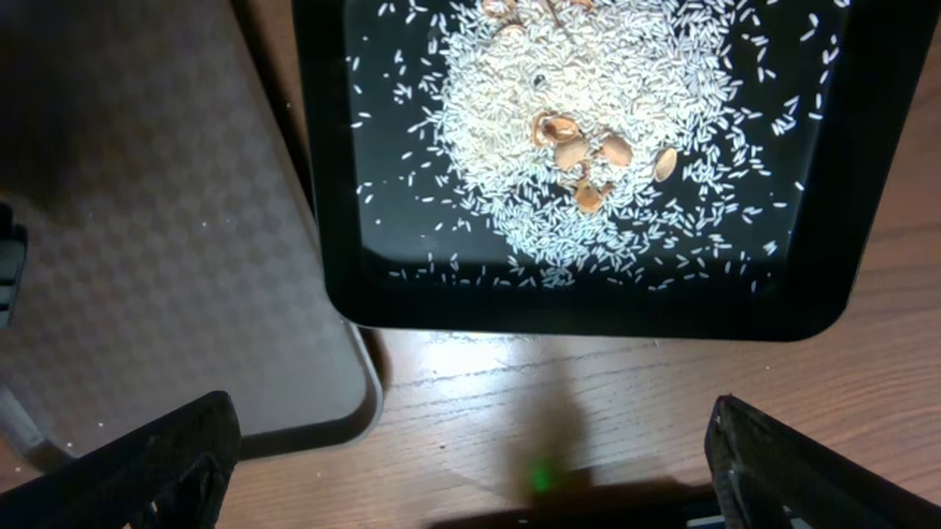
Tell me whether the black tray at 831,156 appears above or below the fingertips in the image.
above

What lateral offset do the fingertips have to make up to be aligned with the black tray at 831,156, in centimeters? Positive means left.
-18.7

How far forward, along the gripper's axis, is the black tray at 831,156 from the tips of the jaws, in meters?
0.174

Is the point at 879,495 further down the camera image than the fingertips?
yes

